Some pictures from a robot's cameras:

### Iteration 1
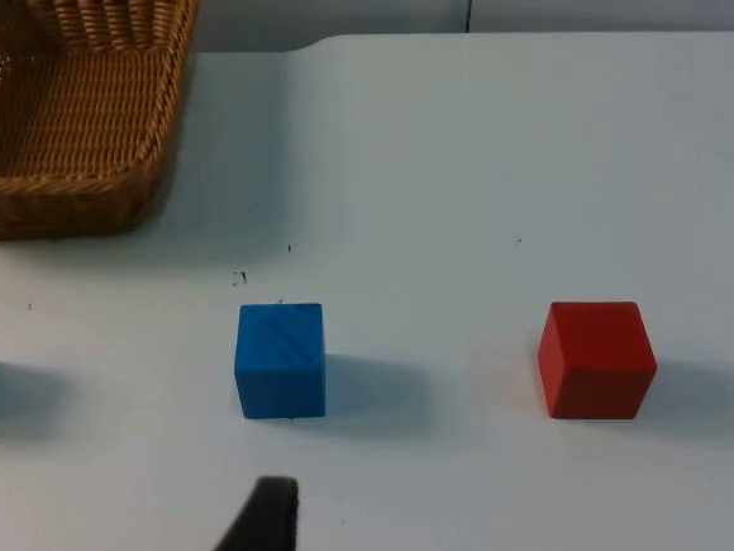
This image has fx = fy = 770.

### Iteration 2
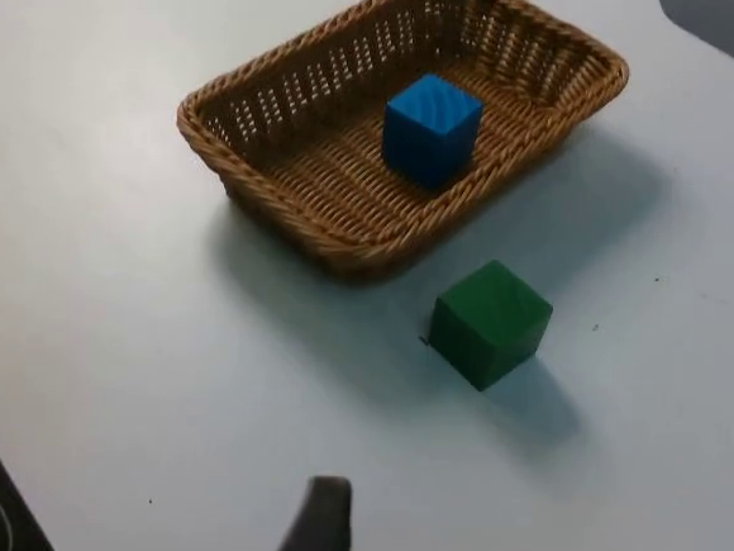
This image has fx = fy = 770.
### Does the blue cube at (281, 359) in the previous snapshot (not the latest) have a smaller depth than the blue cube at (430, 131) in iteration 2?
Yes


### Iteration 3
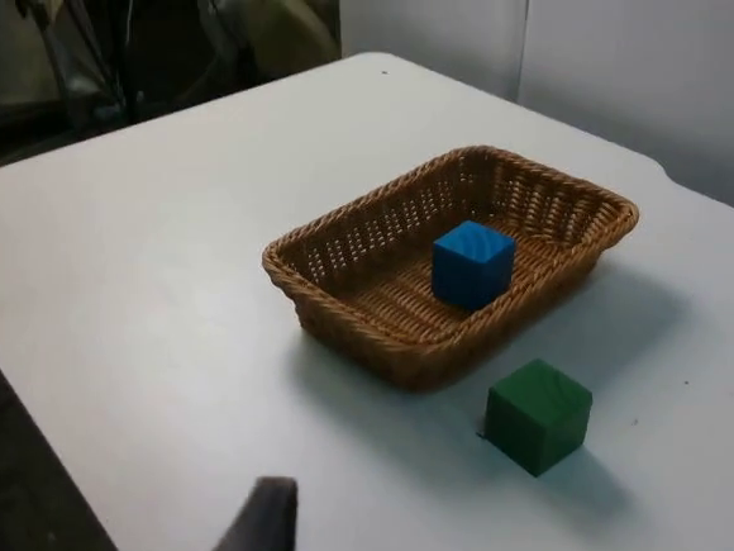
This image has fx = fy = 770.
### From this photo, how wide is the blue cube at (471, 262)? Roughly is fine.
~69 millimeters

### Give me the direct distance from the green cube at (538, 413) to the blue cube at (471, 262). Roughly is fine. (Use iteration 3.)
~158 millimeters

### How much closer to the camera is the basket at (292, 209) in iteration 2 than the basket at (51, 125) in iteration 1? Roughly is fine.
188 millimeters

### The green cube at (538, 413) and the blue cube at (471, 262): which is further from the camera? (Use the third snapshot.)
The blue cube

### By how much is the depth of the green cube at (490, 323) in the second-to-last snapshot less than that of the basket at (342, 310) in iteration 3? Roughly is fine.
121 millimeters

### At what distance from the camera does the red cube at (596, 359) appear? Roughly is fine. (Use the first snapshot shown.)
~420 millimeters

